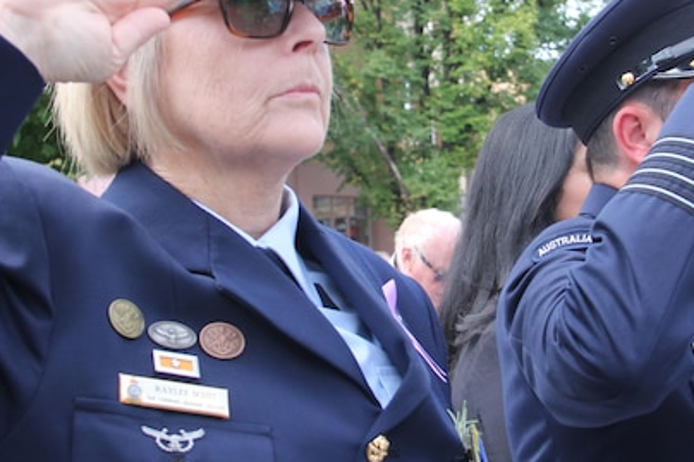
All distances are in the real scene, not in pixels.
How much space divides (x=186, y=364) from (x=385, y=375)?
362mm

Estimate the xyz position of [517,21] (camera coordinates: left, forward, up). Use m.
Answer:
(-2.63, 18.65, 3.23)

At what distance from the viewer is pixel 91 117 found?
176 centimetres

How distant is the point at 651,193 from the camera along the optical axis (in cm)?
179

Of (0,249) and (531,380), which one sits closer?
(0,249)

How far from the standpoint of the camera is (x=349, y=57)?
59.5 feet

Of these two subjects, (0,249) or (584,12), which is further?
(584,12)

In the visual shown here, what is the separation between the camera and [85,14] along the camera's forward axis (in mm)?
1224

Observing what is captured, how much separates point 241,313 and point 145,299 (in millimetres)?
129

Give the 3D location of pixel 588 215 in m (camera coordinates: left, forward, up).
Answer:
(-0.45, 2.24, 0.03)

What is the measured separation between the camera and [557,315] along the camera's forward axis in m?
1.83

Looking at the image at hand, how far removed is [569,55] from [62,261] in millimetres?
1193

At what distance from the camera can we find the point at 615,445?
201 cm

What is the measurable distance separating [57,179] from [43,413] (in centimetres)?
30

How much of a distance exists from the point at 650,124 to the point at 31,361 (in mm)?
1305

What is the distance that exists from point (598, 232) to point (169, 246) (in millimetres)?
668

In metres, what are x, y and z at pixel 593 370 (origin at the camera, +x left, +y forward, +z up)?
(-0.35, 1.74, -0.20)

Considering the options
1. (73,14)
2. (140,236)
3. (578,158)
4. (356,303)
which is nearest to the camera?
(73,14)

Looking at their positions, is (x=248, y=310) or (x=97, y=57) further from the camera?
(x=248, y=310)

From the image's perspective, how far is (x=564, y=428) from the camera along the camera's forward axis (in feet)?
6.80

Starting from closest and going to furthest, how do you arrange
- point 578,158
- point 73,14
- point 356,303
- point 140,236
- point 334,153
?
point 73,14 → point 140,236 → point 356,303 → point 578,158 → point 334,153

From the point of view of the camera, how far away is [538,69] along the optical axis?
19.8m

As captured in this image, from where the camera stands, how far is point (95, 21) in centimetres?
123
